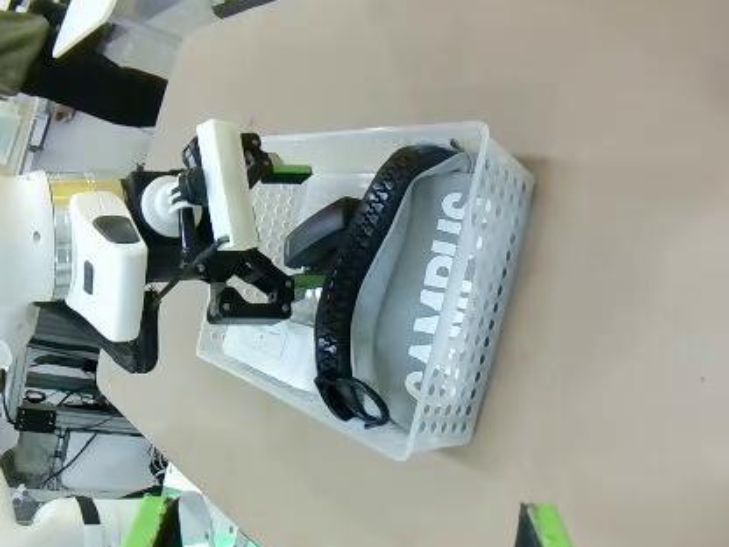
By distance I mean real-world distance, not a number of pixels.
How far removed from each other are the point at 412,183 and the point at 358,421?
162mm

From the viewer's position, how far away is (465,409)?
0.415 m

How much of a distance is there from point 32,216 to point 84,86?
72.12 inches

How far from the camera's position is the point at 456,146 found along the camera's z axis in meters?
0.402

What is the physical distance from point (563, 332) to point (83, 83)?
1.963 meters

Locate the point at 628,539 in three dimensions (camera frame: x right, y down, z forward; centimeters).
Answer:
(15.7, 15.1, 32.5)

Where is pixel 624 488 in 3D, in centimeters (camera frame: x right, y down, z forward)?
(15.5, 12.3, 33.7)

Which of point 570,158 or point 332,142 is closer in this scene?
point 570,158

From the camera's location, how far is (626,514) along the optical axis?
331 mm

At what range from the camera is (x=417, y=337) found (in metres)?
0.419

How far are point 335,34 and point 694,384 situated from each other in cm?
49.7

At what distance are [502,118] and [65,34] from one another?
5.972 feet

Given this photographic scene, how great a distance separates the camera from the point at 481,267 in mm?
400

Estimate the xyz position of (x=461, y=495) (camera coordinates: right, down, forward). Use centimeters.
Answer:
(7.0, 15.3, 42.0)

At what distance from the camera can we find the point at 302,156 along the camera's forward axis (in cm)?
57.1

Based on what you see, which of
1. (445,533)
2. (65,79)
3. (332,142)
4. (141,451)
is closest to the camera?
(445,533)

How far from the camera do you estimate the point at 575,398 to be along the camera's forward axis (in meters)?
0.374

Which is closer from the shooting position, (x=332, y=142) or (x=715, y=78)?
(x=715, y=78)

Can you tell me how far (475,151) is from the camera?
39.9 cm

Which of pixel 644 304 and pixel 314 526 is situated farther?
pixel 314 526

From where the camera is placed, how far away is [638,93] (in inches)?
14.94

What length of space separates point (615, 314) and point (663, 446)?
0.277ft

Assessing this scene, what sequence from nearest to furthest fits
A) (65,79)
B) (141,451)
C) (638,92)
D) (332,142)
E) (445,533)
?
(638,92) → (445,533) → (332,142) → (65,79) → (141,451)
